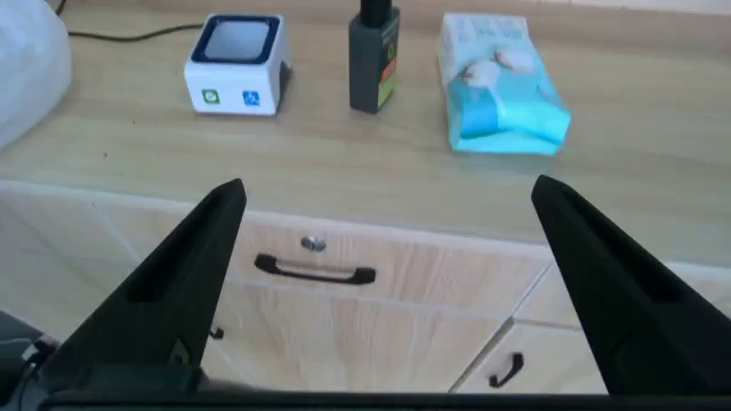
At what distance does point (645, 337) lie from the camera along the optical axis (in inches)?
2.86

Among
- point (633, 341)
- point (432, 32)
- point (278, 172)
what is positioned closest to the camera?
point (633, 341)

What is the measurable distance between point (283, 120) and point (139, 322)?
1.216 ft

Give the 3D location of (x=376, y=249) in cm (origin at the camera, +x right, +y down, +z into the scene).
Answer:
(1.0, 4.3, 36.9)

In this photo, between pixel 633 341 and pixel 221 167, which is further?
pixel 221 167

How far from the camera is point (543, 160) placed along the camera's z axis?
1.312 feet

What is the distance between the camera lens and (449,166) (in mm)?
388

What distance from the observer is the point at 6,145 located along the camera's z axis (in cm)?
38.2

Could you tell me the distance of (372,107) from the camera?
16.77 inches

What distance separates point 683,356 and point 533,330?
0.475 metres

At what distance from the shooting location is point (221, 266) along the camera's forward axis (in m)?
0.100

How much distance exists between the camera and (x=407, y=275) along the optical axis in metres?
0.404

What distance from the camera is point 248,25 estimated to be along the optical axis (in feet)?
1.373

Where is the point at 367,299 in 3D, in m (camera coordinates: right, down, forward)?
(0.002, 0.118, 0.470)

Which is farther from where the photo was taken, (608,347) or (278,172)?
(278,172)

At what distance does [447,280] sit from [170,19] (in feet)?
1.812

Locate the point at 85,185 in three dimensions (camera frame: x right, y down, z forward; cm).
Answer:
(-26.9, -2.0, 35.4)

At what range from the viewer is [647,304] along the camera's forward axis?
7.4 centimetres

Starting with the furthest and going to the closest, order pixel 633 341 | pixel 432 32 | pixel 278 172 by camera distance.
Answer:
pixel 432 32
pixel 278 172
pixel 633 341

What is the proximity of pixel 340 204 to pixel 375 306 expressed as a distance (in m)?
0.190

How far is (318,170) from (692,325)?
12.89 inches

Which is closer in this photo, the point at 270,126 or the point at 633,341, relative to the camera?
the point at 633,341

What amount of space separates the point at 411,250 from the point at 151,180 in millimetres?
260
